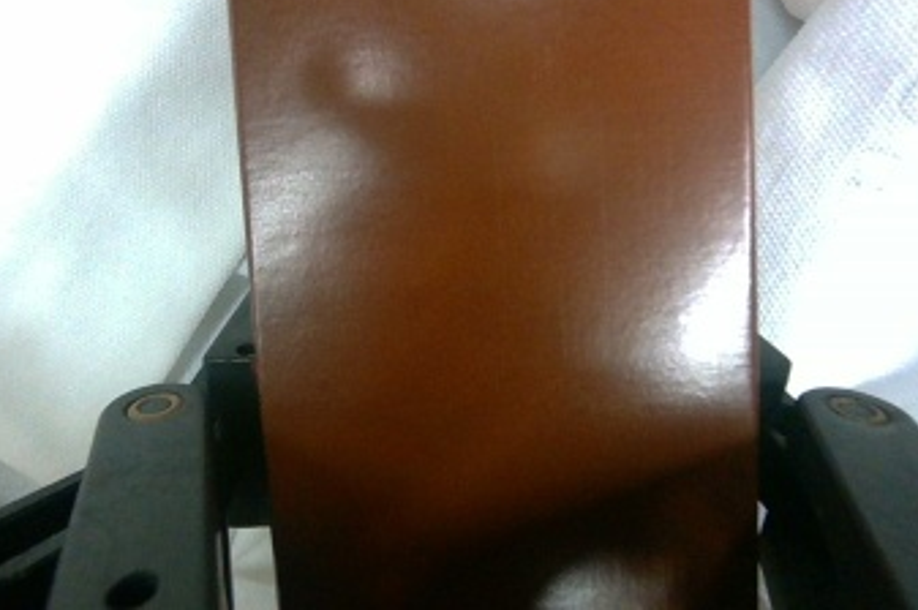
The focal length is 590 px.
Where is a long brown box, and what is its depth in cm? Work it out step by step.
Location: (497, 99)
Edge pixels: (254, 283), (750, 283)
Size in pixels = 750 - 254 = 496 px
Actual size ~ 5.7 cm
Distance from the camera = focal length * actual size / size in pixels = 590 * 5.7 / 496 = 6.8 cm
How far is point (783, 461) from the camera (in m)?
0.072
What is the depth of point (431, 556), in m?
0.069
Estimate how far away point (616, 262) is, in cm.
6.8
